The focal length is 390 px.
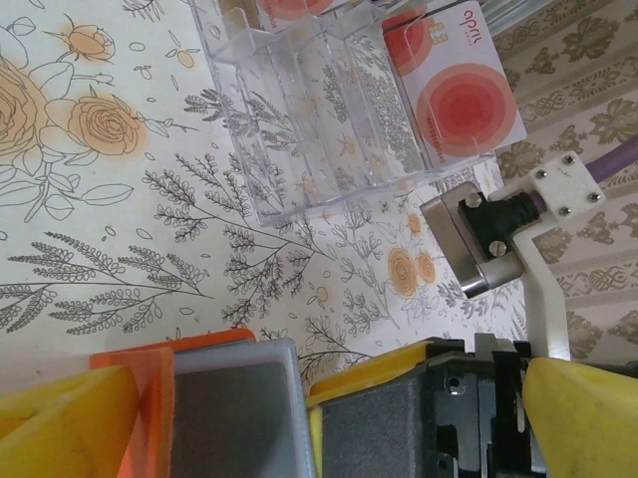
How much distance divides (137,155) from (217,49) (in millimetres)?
94

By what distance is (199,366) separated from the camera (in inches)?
3.89

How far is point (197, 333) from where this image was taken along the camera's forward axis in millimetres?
167

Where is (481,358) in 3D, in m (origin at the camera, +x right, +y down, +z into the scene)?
(0.052, 0.039, 0.125)

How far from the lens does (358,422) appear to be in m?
0.123

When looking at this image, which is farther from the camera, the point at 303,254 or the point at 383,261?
the point at 383,261

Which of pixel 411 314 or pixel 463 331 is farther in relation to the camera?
pixel 463 331

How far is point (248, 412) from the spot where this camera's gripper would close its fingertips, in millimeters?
23

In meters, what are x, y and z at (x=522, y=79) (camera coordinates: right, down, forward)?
(0.334, -0.268, 0.640)

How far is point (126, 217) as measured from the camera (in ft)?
0.519

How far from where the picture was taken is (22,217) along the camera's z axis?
0.132m

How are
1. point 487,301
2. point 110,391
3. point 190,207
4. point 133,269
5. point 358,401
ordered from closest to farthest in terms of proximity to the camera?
point 110,391
point 358,401
point 133,269
point 190,207
point 487,301

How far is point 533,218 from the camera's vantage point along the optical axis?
0.132 meters

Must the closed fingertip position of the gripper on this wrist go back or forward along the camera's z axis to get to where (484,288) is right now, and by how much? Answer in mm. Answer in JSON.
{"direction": "forward", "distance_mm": 43}

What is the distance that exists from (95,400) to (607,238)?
63.6 centimetres

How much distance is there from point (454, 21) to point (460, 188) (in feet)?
0.453

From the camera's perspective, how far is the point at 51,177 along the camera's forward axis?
0.465 ft

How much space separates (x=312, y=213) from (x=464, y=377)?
0.483 ft

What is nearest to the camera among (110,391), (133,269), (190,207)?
(110,391)

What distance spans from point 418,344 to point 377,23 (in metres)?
0.185

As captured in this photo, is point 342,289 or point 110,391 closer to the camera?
point 110,391

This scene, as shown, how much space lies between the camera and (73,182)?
0.482 feet

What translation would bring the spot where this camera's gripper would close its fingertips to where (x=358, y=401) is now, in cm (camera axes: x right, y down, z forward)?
(1.0, 1.8, 3.0)

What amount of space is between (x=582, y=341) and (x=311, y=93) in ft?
1.707

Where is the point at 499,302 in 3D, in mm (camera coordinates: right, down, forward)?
(203, 72, 443)

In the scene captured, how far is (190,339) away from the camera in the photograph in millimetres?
158

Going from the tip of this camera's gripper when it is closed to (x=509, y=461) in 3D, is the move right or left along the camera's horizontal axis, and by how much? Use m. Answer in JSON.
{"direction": "right", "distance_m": 0.052}
